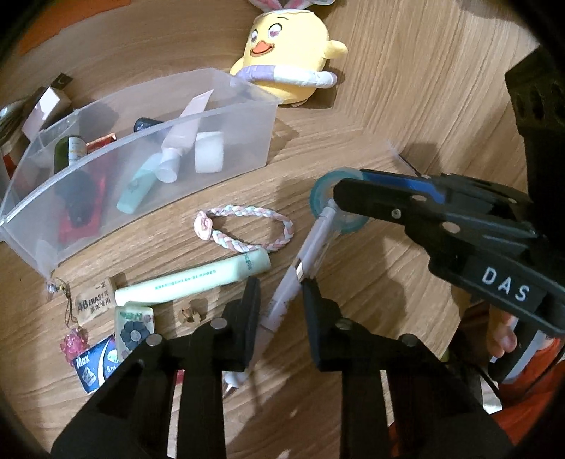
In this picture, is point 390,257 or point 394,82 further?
point 394,82

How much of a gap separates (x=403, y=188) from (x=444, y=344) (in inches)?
5.64

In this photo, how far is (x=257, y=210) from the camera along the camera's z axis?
17.3cm

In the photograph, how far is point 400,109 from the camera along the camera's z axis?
251 mm

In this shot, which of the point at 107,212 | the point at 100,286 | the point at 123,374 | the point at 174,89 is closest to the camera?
the point at 123,374

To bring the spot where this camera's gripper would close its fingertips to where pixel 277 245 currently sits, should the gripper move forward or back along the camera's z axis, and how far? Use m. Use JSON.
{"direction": "forward", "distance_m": 0.028}

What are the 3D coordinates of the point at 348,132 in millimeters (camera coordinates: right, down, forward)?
(101, -146, 299)

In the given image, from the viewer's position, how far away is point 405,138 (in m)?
0.269

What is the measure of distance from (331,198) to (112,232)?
17.6 centimetres

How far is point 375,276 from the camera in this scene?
157 millimetres

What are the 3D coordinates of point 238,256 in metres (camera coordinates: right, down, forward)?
(-0.028, 0.018, 0.135)

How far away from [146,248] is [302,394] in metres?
0.148

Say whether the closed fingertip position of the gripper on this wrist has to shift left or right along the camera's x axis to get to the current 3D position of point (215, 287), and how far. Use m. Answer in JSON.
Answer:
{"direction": "left", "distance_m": 0.041}

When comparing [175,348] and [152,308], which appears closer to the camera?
[175,348]

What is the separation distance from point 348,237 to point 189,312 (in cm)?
13.5

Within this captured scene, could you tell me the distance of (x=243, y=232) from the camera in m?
0.165

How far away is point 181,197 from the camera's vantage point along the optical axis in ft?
0.571

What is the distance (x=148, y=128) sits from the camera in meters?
0.109

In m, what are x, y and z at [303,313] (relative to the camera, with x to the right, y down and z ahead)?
(0.014, 0.055, 0.133)

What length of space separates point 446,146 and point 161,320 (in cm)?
36.3

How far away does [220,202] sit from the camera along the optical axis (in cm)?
18.0

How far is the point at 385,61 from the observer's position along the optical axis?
0.733 ft

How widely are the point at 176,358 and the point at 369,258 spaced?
15.3 cm

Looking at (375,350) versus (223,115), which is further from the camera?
(223,115)

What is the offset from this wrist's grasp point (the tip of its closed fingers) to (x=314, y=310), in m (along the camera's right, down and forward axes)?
(0.014, 0.001, -0.041)

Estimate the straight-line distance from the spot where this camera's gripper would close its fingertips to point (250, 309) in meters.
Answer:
0.043

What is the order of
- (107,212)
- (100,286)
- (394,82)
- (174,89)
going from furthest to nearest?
(394,82), (174,89), (107,212), (100,286)
